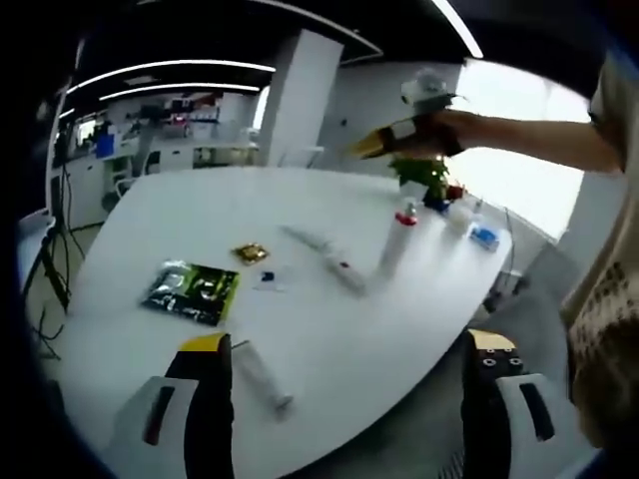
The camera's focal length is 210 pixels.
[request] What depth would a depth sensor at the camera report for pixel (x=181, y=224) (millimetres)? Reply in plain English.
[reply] Around 414 millimetres.
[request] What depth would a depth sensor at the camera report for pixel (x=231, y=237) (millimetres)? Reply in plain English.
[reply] Around 426 millimetres.
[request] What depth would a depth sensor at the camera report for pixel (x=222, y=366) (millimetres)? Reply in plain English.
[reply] Around 70 millimetres.
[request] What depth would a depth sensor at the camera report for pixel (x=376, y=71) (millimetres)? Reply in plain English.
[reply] Around 2421 millimetres.
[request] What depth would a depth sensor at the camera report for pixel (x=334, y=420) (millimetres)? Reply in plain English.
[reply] Around 168 millimetres.
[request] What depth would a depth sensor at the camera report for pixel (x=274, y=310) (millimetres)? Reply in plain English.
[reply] Around 290 millimetres.
